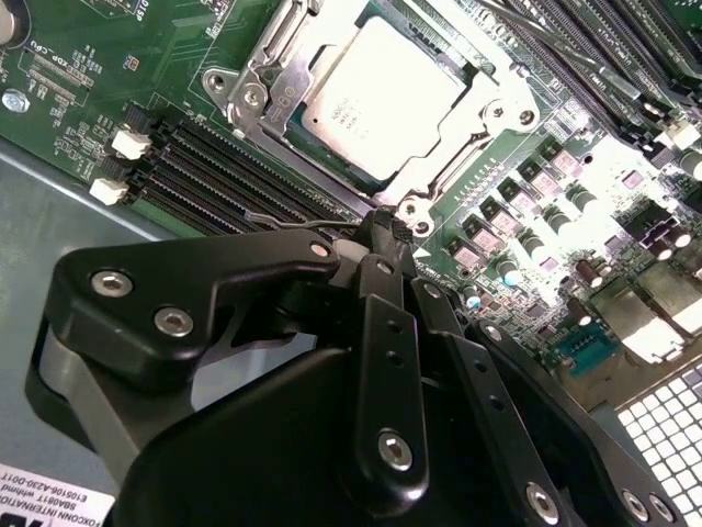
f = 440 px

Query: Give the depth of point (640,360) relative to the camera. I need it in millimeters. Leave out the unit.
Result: 194
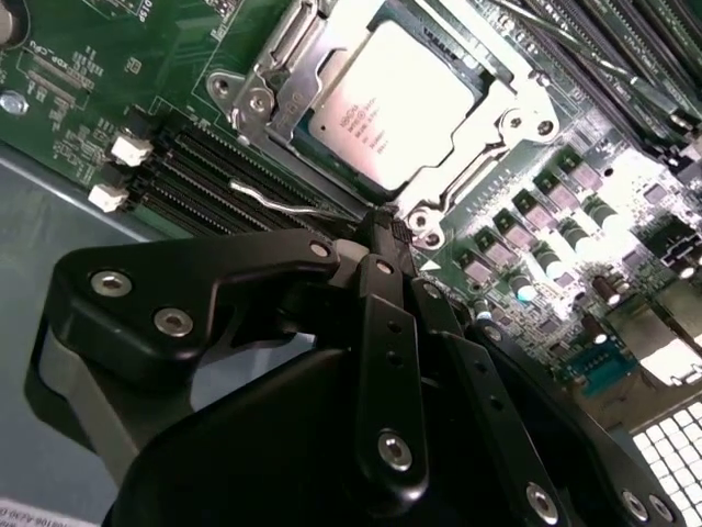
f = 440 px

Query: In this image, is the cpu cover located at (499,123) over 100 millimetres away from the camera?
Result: yes
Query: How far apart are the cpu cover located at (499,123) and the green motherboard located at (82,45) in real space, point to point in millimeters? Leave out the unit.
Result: 134
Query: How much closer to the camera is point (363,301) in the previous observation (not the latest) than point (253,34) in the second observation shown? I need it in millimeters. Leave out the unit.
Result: 32
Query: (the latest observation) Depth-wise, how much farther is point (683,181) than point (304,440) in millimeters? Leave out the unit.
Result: 72
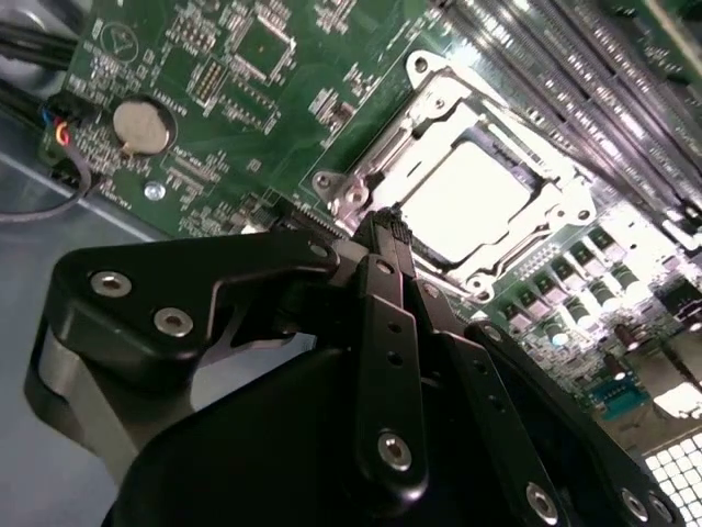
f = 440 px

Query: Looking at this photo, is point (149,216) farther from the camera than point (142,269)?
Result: yes
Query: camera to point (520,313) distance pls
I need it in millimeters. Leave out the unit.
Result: 206
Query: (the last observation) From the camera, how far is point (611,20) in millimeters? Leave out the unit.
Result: 140
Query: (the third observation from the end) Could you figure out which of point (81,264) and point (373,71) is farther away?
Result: point (373,71)
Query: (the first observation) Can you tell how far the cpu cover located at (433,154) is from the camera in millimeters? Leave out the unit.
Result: 156
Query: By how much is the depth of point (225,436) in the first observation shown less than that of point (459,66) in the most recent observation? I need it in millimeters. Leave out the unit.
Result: 85
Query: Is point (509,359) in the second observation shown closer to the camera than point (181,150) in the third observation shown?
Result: yes
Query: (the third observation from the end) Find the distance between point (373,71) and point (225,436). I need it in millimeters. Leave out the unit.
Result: 117
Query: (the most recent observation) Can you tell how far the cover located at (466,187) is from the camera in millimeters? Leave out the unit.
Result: 167
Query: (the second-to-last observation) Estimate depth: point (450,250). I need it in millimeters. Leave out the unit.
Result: 176
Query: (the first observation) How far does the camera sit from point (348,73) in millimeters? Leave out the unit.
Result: 139
